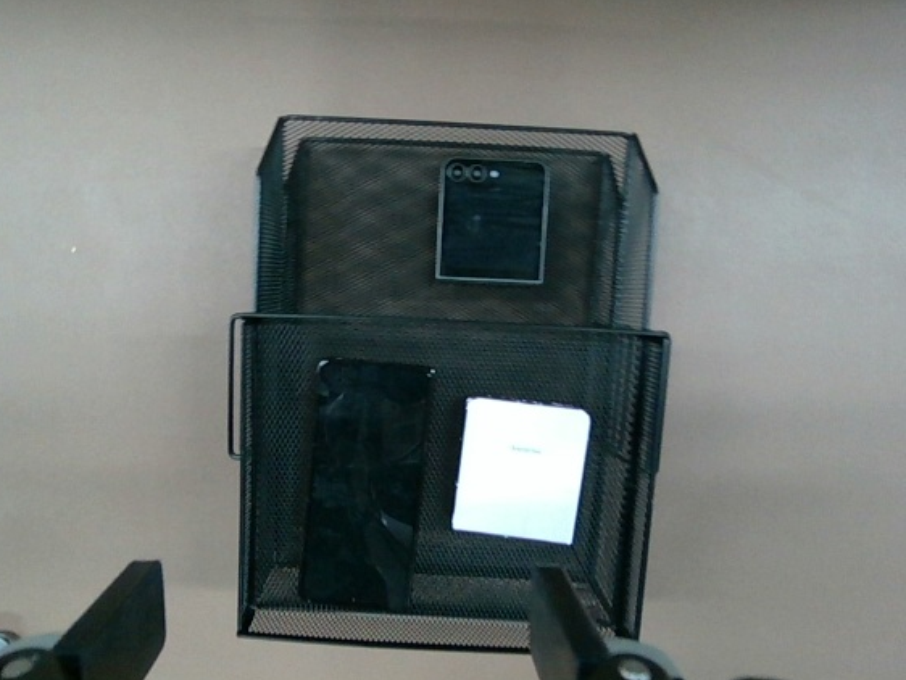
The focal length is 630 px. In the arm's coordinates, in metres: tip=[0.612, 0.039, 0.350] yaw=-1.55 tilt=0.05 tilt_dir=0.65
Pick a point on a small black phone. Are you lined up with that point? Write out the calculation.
Small black phone: pixel (369, 403)
Going straight down, the gripper lands at: (384, 424)
Offset right in the image ≈ -0.009 m
Offset up in the image ≈ 0.013 m
Image right, in the arm's axes = (cos(yaw), sin(yaw)) = (cos(-1.55), sin(-1.55)) = (0.021, -1.000)
Image up, in the arm's axes = (-sin(yaw), cos(yaw)) = (1.000, 0.021)
Move = offset right × image right + offset up × image up = -0.009 × (0.021, -1.000) + 0.013 × (1.000, 0.021) = (0.013, 0.009) m
New position = tip + move = (0.612, 0.039) + (0.013, 0.009) = (0.625, 0.048) m
Distance to move = √(0.013² + 0.009²) = 0.016 m
Lined up (within 0.02 m)? 0.016 < 0.02, so yes
